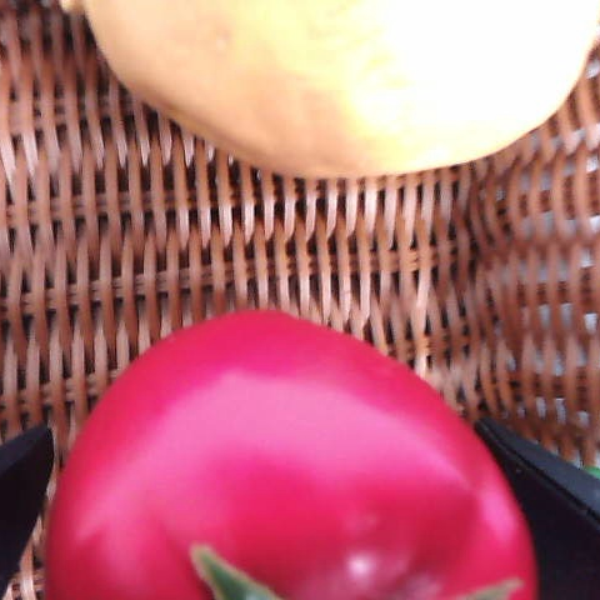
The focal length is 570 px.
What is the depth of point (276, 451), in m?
0.074
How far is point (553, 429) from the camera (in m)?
0.132
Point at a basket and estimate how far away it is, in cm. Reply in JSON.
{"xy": [49, 228], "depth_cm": 13.9}
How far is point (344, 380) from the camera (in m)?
0.082
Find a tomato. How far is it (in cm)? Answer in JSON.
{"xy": [263, 440], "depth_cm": 7.5}
